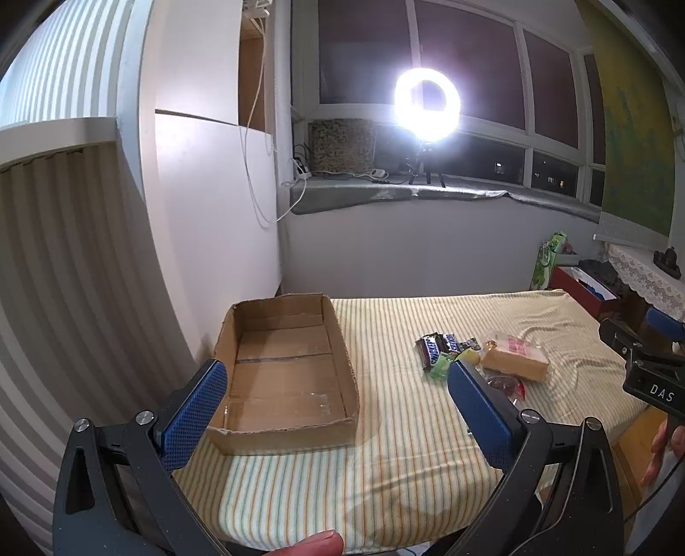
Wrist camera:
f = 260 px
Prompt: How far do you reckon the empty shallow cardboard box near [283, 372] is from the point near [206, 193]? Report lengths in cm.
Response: 31.1

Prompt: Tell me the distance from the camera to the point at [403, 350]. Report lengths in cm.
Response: 39.6

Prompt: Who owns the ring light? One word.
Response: Unknown

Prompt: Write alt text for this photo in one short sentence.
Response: A gripper faces a bed with a striped cover, an open box and some packaged items, with a glowing ring light by the window.

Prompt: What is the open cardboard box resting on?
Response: A striped cloth

